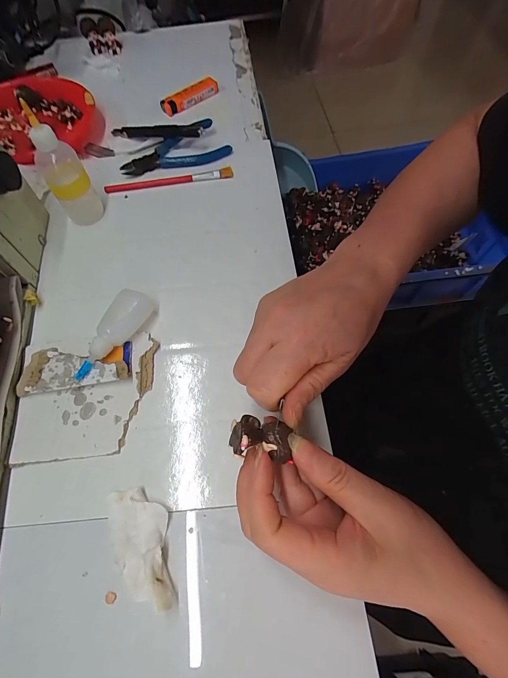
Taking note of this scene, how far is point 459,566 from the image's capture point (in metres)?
0.17

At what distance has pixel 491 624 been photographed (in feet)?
0.54

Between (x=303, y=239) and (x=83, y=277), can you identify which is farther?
(x=303, y=239)

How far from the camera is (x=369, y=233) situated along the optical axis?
0.804 ft

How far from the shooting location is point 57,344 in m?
0.28

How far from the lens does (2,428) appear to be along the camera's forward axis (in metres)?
0.24

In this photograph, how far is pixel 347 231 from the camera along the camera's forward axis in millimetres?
723

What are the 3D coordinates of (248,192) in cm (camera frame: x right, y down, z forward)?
(-0.7, -15.9, 36.7)

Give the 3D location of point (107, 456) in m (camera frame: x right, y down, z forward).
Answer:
(-0.116, 0.092, 0.240)

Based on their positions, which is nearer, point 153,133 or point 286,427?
point 286,427

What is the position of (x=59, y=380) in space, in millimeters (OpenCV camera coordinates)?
(-164, 35, 259)

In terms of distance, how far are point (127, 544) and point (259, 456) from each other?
0.418 ft

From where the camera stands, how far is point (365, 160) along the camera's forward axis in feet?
2.71

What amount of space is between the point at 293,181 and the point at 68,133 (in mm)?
554

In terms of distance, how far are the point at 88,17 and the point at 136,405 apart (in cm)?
58.5

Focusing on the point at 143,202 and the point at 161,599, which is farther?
the point at 143,202

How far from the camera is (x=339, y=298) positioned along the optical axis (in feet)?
0.68

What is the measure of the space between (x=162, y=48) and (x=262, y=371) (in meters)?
0.55

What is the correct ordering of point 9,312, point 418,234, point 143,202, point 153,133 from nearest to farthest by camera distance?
point 418,234
point 9,312
point 143,202
point 153,133

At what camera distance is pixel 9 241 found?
0.28 m

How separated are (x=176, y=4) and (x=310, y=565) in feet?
3.03

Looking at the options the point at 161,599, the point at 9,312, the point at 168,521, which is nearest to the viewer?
the point at 161,599
